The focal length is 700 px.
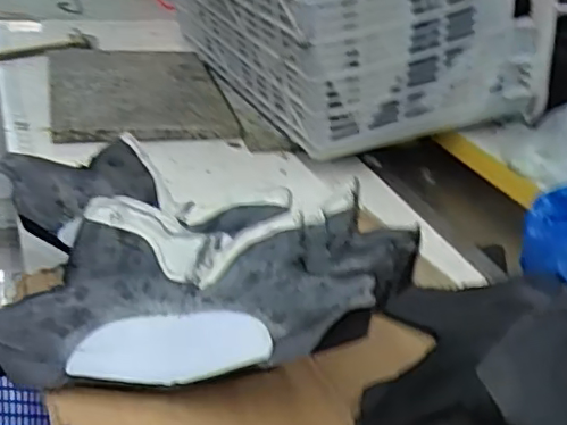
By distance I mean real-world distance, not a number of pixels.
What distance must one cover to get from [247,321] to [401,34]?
494 mm

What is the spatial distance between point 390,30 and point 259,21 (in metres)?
0.213

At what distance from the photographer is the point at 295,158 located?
1074 mm

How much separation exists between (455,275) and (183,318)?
361mm

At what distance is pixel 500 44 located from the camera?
0.982m

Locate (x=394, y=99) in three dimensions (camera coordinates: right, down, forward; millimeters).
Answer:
(157, -159, 980)

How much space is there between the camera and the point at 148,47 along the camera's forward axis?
56.83 inches

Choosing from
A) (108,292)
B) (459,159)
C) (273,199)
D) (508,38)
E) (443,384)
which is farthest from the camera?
(459,159)

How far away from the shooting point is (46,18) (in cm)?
162.5

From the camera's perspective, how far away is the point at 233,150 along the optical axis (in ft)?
3.568

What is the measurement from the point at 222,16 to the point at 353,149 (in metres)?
0.338

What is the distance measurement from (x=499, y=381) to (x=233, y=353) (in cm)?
22.3

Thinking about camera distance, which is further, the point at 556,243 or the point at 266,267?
the point at 556,243

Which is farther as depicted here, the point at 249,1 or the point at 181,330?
the point at 249,1

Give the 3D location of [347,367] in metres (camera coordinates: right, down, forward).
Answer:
(0.062, 0.150, 0.676)

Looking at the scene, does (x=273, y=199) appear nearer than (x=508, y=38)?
Yes

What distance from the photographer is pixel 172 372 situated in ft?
1.988

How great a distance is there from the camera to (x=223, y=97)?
120.8 centimetres

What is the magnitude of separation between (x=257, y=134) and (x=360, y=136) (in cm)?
18.4

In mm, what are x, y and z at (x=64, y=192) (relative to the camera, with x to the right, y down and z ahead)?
(-228, -21, 719)

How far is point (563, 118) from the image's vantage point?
96.8 centimetres

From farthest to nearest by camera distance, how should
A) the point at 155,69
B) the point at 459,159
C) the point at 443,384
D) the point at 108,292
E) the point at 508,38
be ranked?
the point at 155,69
the point at 459,159
the point at 508,38
the point at 108,292
the point at 443,384

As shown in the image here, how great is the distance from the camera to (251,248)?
2.244ft
